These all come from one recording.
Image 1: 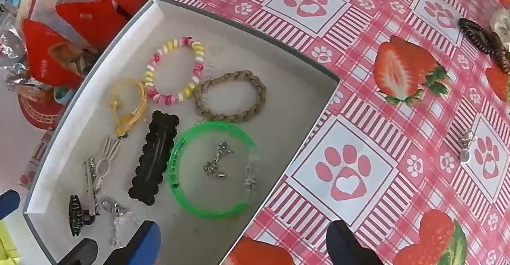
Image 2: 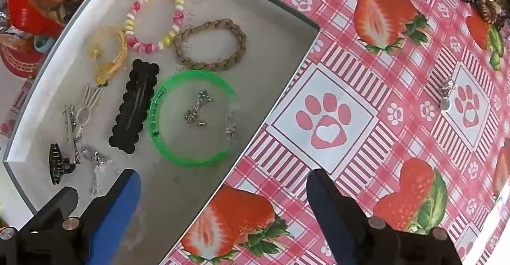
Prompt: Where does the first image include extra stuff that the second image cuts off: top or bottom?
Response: top

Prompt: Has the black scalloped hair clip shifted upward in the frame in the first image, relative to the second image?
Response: no

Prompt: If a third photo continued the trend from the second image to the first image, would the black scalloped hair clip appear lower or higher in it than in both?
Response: lower

